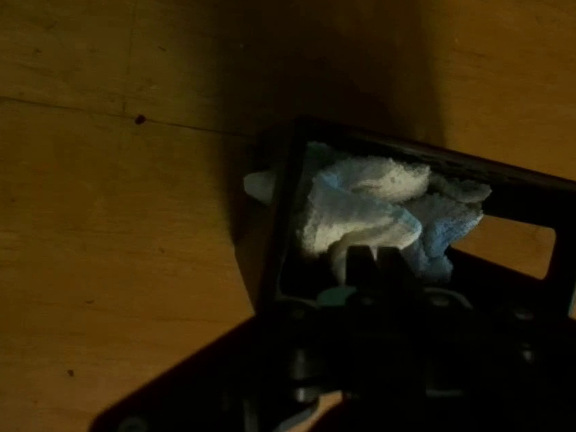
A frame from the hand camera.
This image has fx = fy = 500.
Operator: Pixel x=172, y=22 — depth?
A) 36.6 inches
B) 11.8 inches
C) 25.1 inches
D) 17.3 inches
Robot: B)
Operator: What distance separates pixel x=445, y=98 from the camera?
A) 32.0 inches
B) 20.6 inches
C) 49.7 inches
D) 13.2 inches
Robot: D)
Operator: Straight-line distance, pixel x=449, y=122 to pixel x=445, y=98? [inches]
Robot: 0.7 inches
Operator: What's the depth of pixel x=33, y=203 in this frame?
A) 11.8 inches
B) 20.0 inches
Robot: A)
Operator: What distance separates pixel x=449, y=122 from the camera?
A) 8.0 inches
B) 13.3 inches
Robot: B)
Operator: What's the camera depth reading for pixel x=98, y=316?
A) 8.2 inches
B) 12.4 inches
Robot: B)
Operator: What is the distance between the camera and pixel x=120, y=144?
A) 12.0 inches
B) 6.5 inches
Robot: A)
